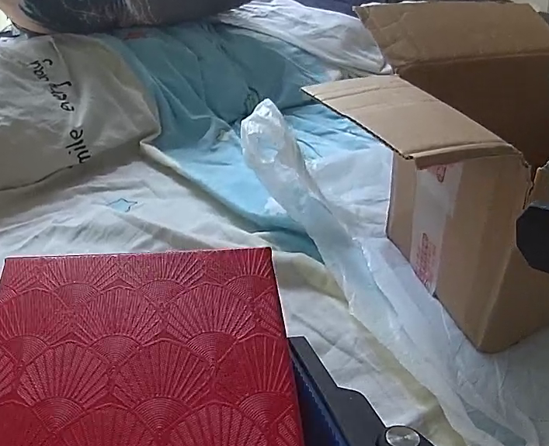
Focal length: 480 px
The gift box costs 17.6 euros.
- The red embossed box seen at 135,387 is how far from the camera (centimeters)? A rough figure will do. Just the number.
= 8
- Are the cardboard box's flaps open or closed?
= They are open
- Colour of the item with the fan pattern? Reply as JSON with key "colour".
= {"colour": "red"}
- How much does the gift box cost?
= 17.6 euros
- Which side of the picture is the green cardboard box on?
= The cardboard box is on the right, but it is brown, not green.
